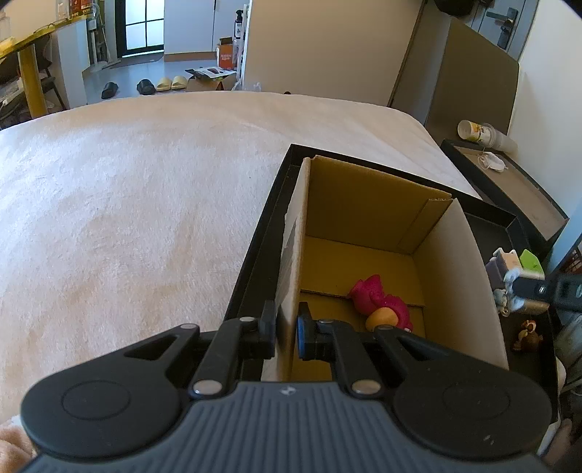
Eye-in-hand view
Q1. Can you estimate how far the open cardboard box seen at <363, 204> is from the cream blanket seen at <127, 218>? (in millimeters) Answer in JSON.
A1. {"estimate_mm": 258}

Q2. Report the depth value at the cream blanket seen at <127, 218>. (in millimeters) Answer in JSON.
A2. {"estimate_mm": 275}

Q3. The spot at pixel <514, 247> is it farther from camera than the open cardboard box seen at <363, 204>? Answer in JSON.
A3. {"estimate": true}

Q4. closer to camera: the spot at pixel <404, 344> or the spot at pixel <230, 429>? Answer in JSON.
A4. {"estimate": "spot at pixel <230, 429>"}

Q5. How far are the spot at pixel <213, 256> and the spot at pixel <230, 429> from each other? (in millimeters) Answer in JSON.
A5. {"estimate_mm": 227}

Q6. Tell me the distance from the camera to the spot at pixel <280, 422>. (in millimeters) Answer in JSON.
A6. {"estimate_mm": 46}

